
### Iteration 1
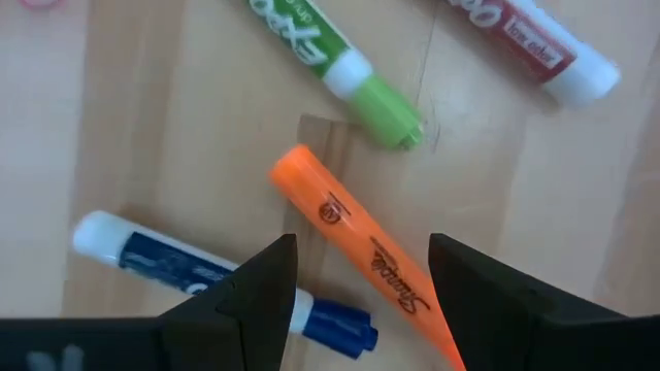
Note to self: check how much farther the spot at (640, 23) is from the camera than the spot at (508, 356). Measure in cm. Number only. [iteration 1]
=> 5.7
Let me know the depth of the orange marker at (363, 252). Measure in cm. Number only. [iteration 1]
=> 12.1

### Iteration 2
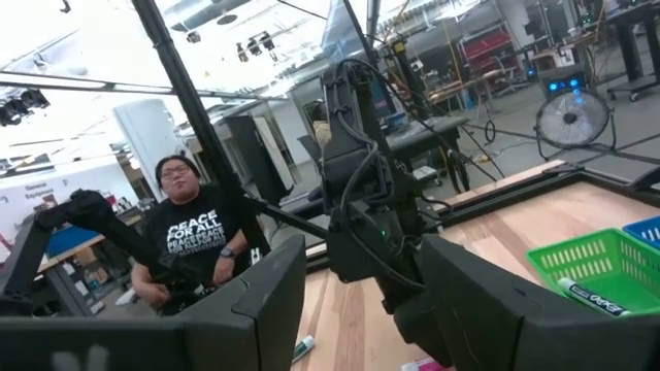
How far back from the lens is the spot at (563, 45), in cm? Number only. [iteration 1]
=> 11.1
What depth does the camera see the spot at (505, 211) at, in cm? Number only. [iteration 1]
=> 13.2
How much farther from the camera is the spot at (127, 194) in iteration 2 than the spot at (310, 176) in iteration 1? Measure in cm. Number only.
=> 387.1
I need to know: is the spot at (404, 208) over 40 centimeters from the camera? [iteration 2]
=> yes
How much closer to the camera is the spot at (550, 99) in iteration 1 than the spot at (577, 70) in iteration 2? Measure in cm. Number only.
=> 353.2
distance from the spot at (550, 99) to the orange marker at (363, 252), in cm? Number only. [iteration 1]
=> 9.3
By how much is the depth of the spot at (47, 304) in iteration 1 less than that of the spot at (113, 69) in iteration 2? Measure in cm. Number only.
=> 335.0
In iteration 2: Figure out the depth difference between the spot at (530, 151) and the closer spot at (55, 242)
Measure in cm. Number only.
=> 56.4
